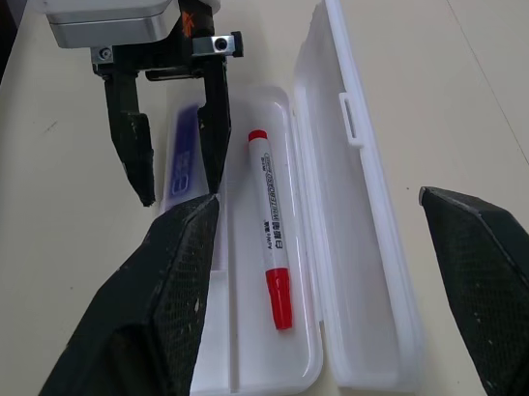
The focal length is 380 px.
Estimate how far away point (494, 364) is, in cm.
6.9
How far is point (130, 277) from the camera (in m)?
0.064
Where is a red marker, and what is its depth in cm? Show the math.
Location: (274, 241)
Opposite edges: (258, 129), (284, 328)
Size in the image = √((284 - 258)² + (328 - 129)²) = 201 px
Actual size ≈ 12.8 cm
Distance = focal length × actual size / size in the image = 380 × 12.8 / 201 = 24.2 cm
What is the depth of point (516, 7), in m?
0.376
